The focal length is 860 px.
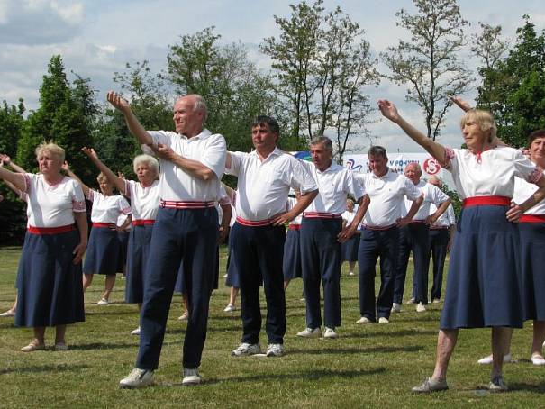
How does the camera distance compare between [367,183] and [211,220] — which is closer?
[211,220]

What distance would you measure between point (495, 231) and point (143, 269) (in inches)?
224

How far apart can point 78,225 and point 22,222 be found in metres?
45.0

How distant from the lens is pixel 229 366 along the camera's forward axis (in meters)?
7.84

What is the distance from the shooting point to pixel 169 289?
690cm

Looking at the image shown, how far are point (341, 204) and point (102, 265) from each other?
595 cm

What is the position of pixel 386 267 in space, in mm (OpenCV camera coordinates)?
(1595, 873, 11936)

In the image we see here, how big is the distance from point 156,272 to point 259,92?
4811 centimetres

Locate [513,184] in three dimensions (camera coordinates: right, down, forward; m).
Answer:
(1.87, -0.16, 6.63)

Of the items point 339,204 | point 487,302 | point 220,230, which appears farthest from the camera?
point 339,204

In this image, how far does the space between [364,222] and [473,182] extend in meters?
5.43

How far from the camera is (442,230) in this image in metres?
15.7

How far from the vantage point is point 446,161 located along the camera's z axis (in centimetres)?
673

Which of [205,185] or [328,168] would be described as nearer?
[205,185]

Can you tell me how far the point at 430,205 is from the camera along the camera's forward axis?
14.4 m

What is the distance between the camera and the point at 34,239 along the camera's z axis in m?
8.96

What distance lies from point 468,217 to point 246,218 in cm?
263

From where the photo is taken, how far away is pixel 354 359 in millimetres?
8220

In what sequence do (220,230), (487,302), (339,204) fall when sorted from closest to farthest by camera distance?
(487,302)
(220,230)
(339,204)

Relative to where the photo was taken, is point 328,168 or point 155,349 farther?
point 328,168

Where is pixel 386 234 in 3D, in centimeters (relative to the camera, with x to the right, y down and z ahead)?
(159, 42, 1186)

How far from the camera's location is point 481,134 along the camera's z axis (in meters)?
6.66

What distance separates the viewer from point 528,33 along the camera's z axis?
155 feet
